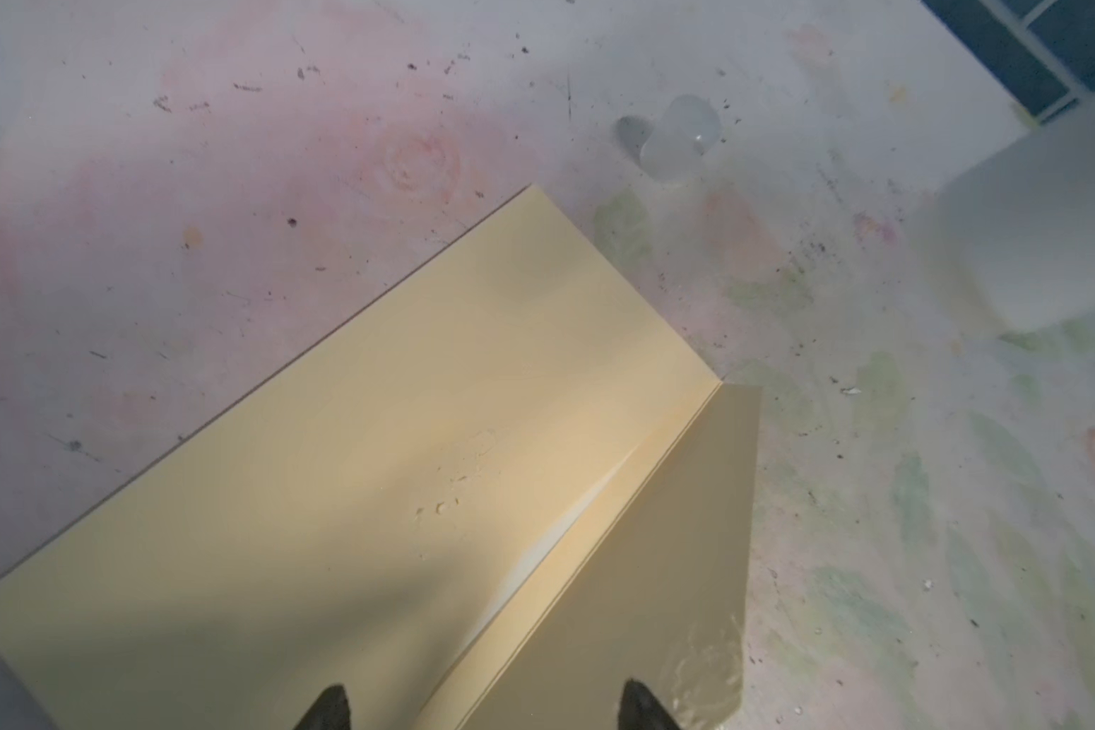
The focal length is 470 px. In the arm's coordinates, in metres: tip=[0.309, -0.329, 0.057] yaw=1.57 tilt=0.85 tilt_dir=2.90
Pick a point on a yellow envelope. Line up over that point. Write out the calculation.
Yellow envelope: at (453, 524)
Spot straight below the gripper: (433, 678)
Offset right in the image ≈ 0.005 m
Offset up in the image ≈ 0.042 m
Image right, in the arm's axes = (cos(yaw), sin(yaw)) = (cos(1.57), sin(1.57)) = (0.001, 1.000)
Image up, in the arm's axes = (-sin(yaw), cos(yaw)) = (-1.000, 0.001)
Move = offset right * image right + offset up * image up = 0.005 * (0.001, 1.000) + 0.042 * (-1.000, 0.001) = (-0.042, 0.005) m
Goal = tip + move = (0.309, -0.329) + (-0.042, 0.005) = (0.267, -0.324) m
Distance to move = sqrt((-0.042)^2 + 0.005^2) = 0.042 m
Lined up before moving (within 0.02 m)? 0.042 >= 0.02, so no
